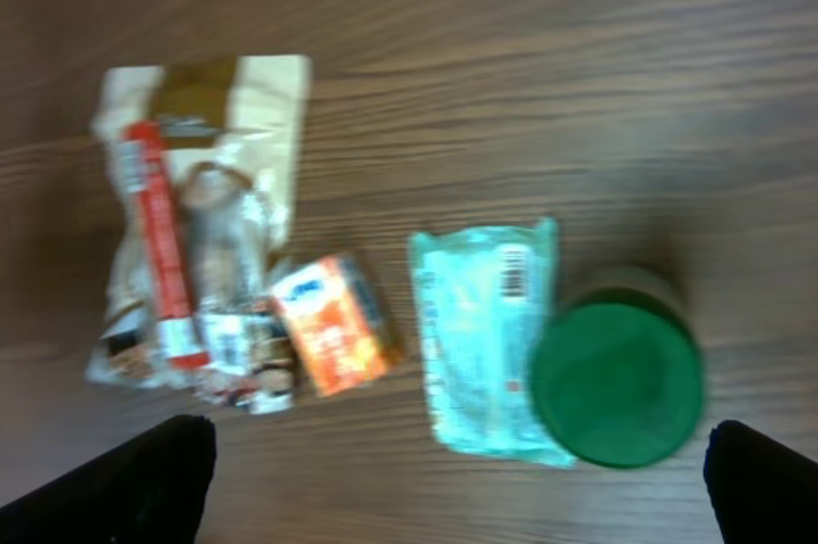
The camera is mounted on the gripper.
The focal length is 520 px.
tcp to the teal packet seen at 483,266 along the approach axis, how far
17 centimeters
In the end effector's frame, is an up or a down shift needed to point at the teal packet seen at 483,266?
Down
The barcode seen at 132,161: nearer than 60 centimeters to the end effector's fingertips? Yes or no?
Yes
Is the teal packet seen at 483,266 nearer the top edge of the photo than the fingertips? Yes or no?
Yes
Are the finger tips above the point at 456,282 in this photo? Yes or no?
No
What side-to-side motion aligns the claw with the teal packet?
Right: 1 centimeter
